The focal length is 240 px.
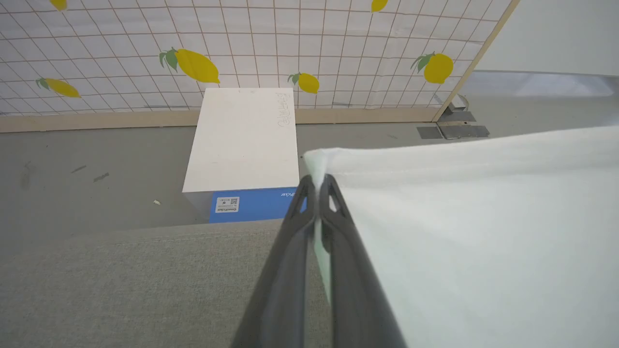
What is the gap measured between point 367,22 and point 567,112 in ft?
3.098

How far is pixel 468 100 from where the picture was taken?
0.853 m

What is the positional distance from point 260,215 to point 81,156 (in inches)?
23.26

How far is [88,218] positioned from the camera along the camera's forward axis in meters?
0.553

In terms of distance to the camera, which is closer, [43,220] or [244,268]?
[244,268]

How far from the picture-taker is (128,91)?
58.1 cm

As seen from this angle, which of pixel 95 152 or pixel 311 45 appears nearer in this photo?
pixel 311 45

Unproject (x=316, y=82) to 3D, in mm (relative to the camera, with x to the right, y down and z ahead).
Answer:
(21, -212, 616)

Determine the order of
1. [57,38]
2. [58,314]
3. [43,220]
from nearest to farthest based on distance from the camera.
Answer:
[58,314] → [57,38] → [43,220]

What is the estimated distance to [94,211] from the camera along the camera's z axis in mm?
563

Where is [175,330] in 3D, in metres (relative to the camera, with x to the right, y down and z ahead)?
(-0.093, 0.117, 0.162)

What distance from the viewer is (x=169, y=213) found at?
22.37 inches

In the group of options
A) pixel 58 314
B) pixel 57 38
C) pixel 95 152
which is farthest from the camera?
pixel 95 152

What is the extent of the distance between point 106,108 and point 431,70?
865mm

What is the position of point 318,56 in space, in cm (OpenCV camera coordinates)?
(2.6, -25.3, 55.3)

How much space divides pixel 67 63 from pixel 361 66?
66.9 cm

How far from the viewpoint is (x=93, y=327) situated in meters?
0.160

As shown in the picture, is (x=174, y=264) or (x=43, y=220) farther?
(x=43, y=220)

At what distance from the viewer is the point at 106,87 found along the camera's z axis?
0.565 meters

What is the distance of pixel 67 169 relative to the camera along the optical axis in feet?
2.030

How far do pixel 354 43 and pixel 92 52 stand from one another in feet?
1.866

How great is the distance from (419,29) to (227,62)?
0.437 metres

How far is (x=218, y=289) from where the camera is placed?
0.180 metres
